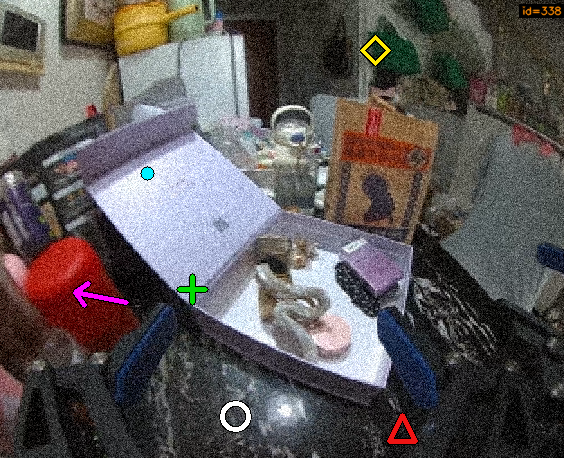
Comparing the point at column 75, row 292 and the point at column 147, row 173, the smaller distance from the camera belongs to the point at column 75, row 292.
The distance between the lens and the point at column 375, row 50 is 53.8 in.
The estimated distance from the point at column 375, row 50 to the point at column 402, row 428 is 79.7 in.
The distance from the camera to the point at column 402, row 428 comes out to 6.8 in.
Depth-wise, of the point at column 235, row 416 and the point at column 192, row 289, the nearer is the point at column 235, row 416.
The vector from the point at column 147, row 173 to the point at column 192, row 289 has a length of 7.1 in.
